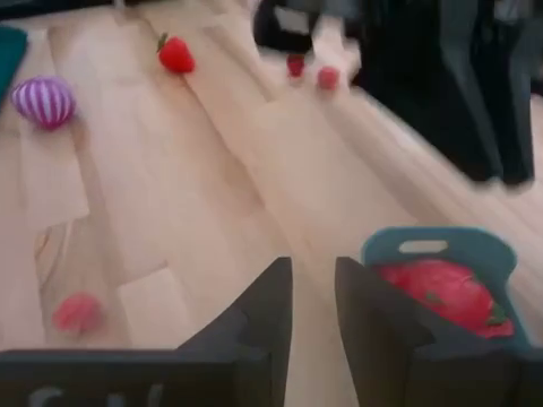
- real distance the point at column 102, row 58 to the red fruit near column 445, row 289 (inches): 18.9
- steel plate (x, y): Not in view
